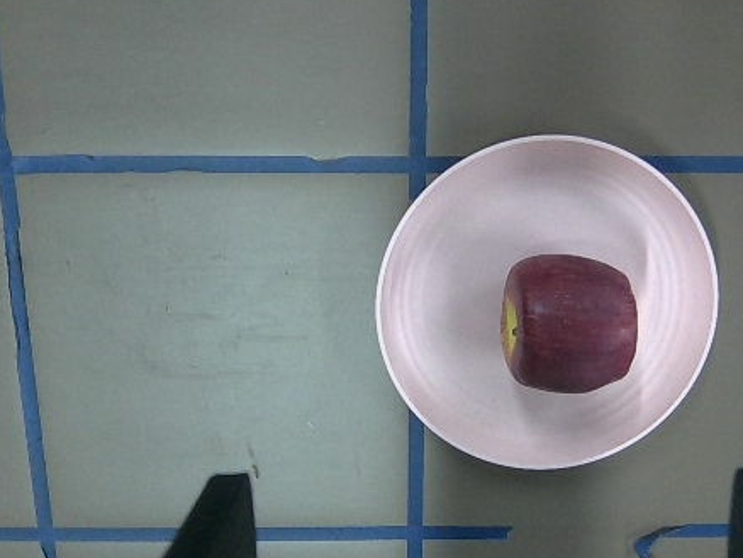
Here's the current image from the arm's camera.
If you were moving the plate located at <523, 199> instead, would you move it left or right, as the camera sees it, to put it dead centre?
left
Suppose the apple stays put and the gripper edges left from the camera's view. Does the gap between them shrink?
no
Were the photo reflected across its horizontal midline, where would the apple end up, right or left?
right
